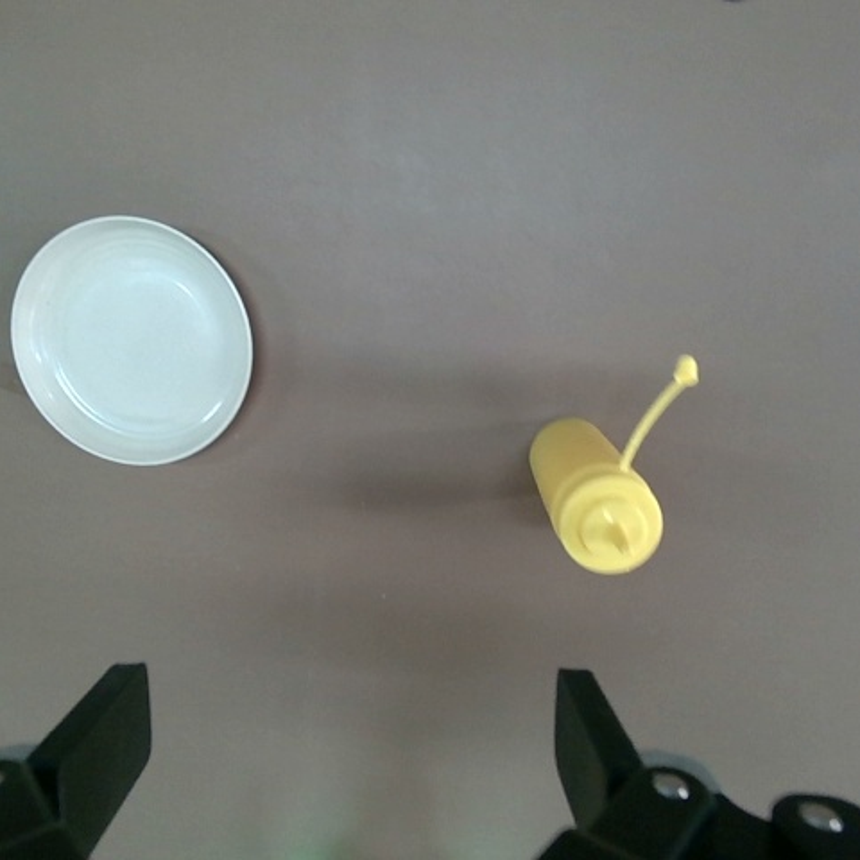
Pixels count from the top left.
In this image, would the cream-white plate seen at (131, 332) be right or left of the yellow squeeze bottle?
left
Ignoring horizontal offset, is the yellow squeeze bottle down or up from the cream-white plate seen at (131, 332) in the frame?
down
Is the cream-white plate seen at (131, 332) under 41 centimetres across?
yes
